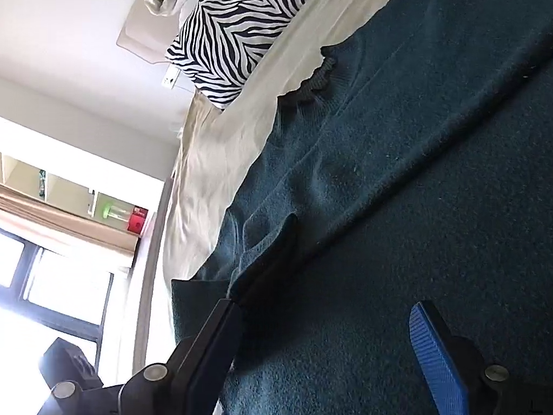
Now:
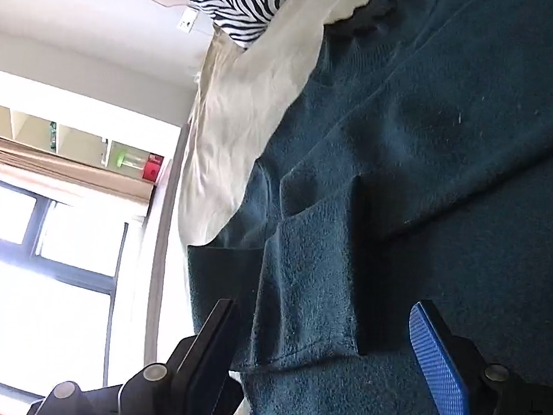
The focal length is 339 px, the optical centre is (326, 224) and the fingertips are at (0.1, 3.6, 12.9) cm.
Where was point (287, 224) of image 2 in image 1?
[247, 254]
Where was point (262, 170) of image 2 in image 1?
[231, 217]
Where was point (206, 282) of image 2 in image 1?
[185, 307]
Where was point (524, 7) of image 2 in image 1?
[403, 78]
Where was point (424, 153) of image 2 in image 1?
[331, 195]
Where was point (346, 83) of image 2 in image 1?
[292, 145]
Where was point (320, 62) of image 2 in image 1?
[274, 128]
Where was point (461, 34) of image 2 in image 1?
[364, 104]
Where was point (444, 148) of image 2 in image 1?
[343, 191]
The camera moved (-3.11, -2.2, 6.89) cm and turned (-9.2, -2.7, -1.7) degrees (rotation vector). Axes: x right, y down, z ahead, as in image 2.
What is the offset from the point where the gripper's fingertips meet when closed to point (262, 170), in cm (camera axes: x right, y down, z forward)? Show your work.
Match in image 1: (231, 217)
Lens distortion: too large to triangulate
Estimated depth ≈ 33.1 cm
Right of the camera ≈ -6.4 cm
Down from the camera ≈ -5.4 cm
Offset = (right, down, depth) − fingertips = (-6.4, -5.4, 33.1) − (0.1, 3.6, 12.9) = (-6.5, -9.0, 20.2) cm
Would the fingertips close on that exact spot? no
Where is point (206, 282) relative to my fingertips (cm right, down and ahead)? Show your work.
Match in image 1: (185, 307)
Lens distortion: too large to triangulate
Estimated depth ≈ 32.5 cm
Right of the camera ≈ -12.1 cm
Down from the camera ≈ 5.9 cm
Offset = (right, down, depth) − fingertips = (-12.1, 5.9, 32.5) − (0.1, 3.6, 12.9) = (-12.2, 2.3, 19.6) cm
Would the fingertips close on that exact spot? no
